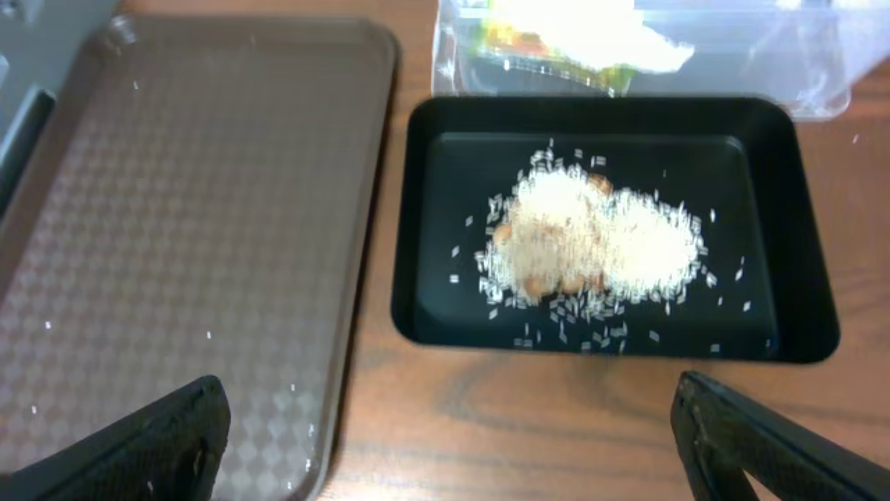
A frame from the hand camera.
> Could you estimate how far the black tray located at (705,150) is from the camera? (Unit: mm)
Roughly 347 mm from the viewpoint.
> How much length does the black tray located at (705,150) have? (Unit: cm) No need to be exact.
28 cm or so.
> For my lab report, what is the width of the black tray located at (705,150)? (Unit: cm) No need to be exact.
Looks like 19 cm.
